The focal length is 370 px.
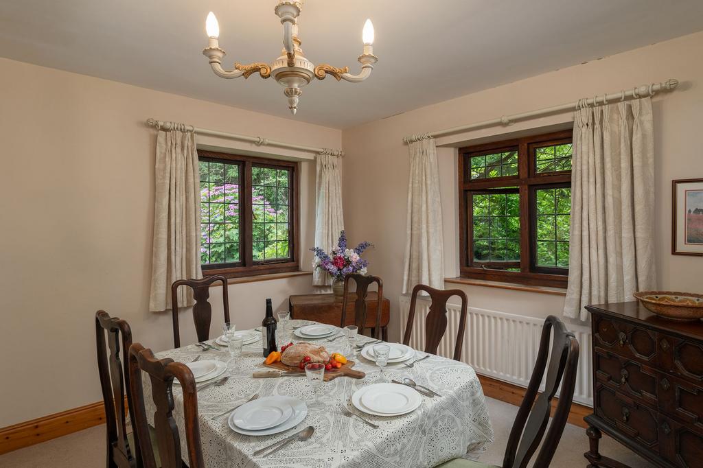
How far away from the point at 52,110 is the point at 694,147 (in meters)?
4.01

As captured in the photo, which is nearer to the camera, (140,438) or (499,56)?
(140,438)

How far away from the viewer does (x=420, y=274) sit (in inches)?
130

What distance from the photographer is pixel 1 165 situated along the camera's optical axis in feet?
7.78

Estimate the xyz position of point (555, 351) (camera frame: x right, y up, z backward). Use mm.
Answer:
(671, -386, -1232)

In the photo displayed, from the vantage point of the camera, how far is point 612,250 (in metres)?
2.32

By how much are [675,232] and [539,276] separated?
2.97 feet

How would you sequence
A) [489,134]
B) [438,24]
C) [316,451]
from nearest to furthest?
[316,451] → [438,24] → [489,134]

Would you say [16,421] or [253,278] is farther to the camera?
[253,278]

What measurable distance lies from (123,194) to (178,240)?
1.69 ft

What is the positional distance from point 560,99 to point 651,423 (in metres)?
2.02

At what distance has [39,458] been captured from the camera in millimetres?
2307

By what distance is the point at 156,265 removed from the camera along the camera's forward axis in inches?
112

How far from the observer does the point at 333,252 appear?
3467 mm

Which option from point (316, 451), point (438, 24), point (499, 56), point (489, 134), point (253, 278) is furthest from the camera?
point (253, 278)

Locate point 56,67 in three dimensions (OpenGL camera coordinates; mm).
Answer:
(-1988, 1122, -2520)

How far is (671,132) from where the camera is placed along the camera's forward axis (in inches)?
86.7

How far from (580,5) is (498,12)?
381 millimetres

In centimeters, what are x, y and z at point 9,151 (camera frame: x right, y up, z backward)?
(-219, 53, -240)

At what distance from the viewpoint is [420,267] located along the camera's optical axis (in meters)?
3.29

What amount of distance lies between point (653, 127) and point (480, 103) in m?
1.19

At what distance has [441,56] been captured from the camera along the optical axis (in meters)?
2.39

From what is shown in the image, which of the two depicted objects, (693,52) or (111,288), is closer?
(693,52)
